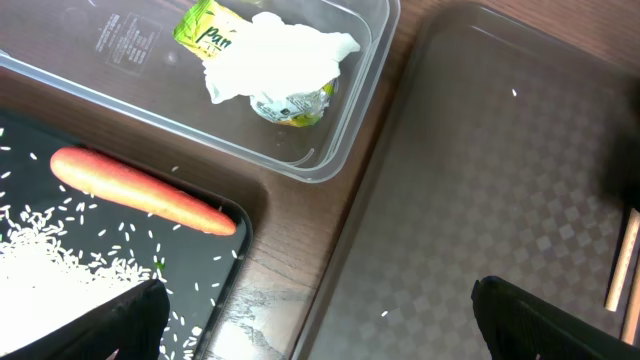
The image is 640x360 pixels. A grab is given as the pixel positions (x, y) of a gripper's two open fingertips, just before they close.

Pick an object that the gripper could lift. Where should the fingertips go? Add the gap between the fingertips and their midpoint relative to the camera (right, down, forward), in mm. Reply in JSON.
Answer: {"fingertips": [[141, 224], [166, 167]], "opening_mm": 48, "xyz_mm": [-132, 11, 252]}

